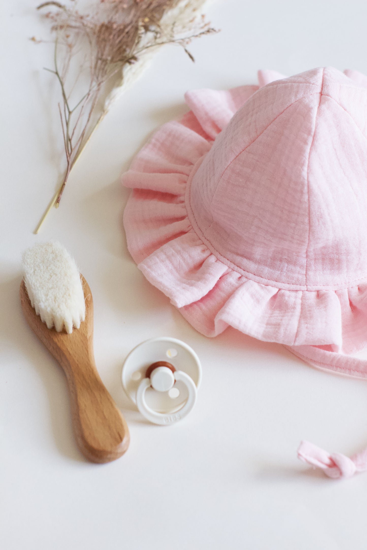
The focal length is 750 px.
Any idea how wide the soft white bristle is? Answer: 31mm
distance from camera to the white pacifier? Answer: 396mm
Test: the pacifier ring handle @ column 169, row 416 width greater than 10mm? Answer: yes
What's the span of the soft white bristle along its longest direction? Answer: 53mm
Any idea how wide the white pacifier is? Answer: 43mm
